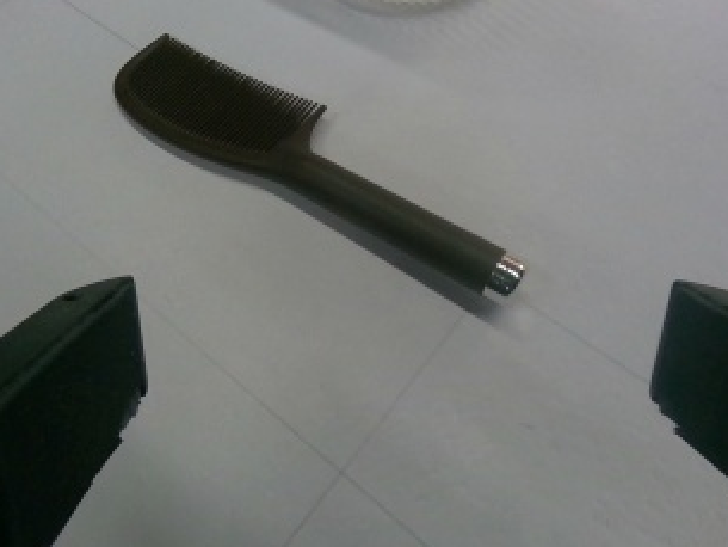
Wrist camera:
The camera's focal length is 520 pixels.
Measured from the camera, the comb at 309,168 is 21.3 centimeters away.
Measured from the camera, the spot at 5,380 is 5.9 centimeters away.
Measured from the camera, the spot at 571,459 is 17.9 centimeters away.
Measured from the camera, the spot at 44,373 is 6.4 centimeters away.
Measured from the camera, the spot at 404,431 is 18.4 centimeters away.
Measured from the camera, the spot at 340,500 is 17.6 centimeters away.
